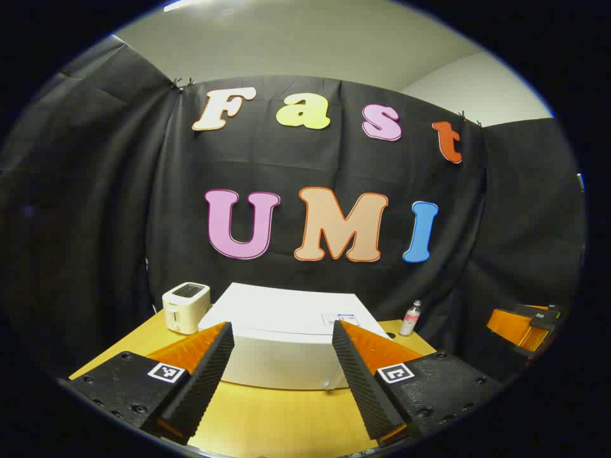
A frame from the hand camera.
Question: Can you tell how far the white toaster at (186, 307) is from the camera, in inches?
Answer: about 20.4 in

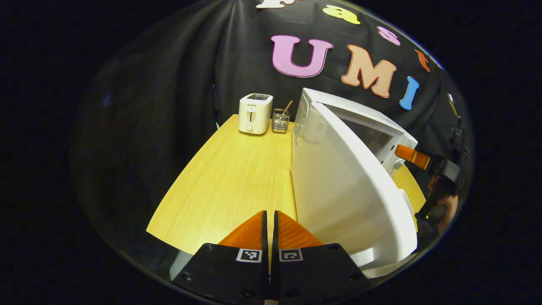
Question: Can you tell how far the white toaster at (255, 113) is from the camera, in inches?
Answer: about 20.1 in

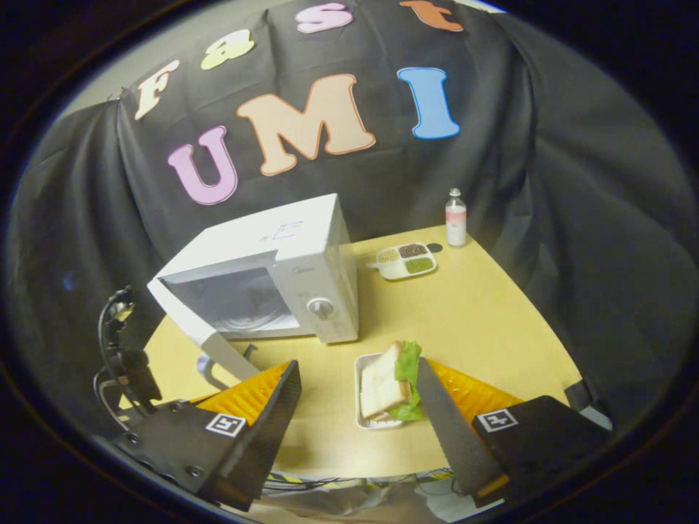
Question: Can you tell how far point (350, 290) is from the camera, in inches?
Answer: about 18.8 in

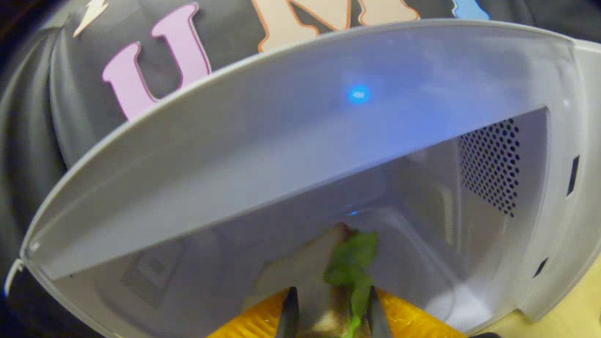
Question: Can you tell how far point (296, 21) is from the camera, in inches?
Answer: about 14.9 in

